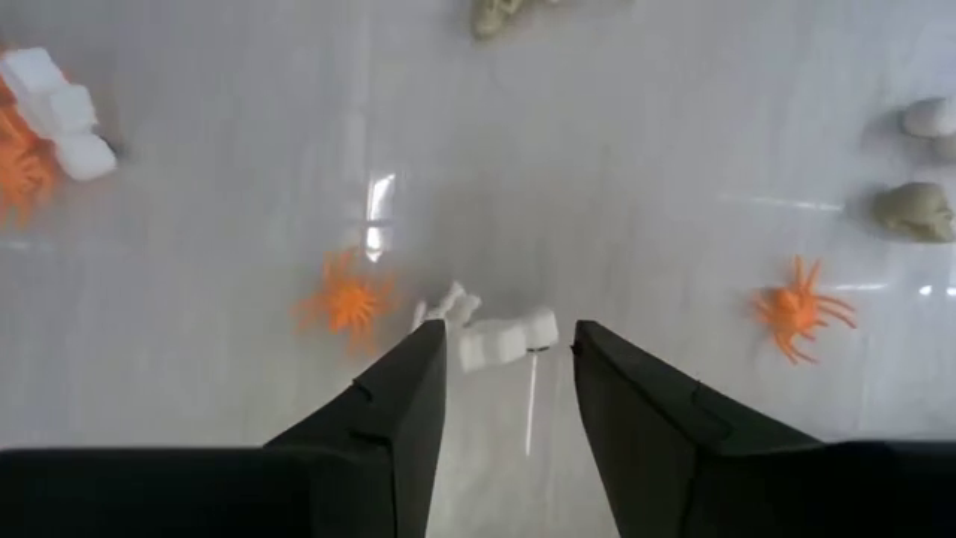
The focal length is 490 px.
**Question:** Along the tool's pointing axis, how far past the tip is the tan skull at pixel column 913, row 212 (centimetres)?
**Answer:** Projected onto the approach axis, the distance from the fingertips to the tan skull at pixel column 913, row 212 comes to 5.6 cm.

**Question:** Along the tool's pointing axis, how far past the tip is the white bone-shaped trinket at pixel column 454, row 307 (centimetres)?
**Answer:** Projected onto the approach axis, the distance from the fingertips to the white bone-shaped trinket at pixel column 454, row 307 comes to 4.2 cm.

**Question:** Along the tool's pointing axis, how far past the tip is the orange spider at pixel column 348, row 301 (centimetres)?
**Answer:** Projected onto the approach axis, the distance from the fingertips to the orange spider at pixel column 348, row 301 comes to 4.4 cm.

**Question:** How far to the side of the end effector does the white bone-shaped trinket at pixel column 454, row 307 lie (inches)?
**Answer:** The side-to-side move that centers the gripper on the white bone-shaped trinket at pixel column 454, row 307 is 0.7 in left.

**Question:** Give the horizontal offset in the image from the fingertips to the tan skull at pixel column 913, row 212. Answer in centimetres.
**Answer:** The lateral offset of the tan skull at pixel column 913, row 212 from the gripper fingertips is 13.1 cm right.

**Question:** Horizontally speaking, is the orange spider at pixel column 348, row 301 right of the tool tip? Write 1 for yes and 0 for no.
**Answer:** 0

